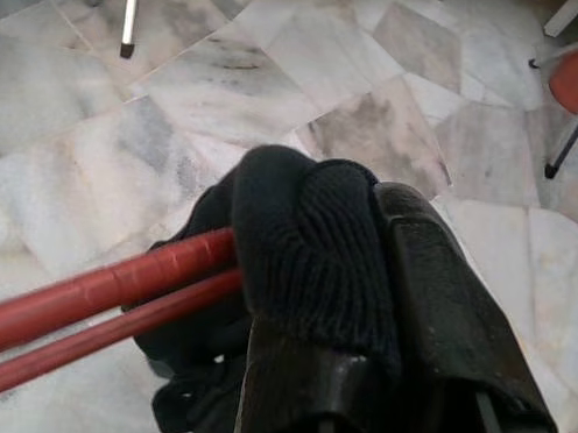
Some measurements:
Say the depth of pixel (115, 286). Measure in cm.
8
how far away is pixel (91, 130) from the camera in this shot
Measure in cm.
90
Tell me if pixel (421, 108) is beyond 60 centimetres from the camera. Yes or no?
Yes
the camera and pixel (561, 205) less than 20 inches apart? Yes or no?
No
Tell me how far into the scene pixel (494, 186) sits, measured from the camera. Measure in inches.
42
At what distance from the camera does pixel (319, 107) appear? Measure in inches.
41
